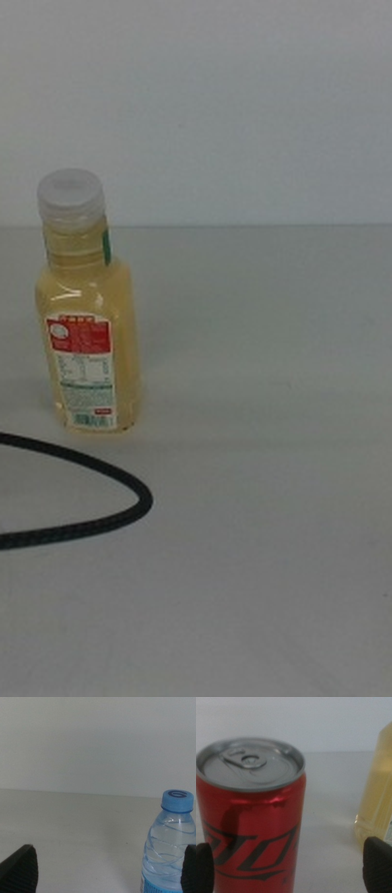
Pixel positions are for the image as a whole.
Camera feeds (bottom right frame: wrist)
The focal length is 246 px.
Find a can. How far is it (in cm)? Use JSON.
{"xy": [250, 817], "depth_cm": 11.5}
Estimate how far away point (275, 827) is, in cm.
12.3
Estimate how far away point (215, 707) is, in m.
0.41
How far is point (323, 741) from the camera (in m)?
0.46
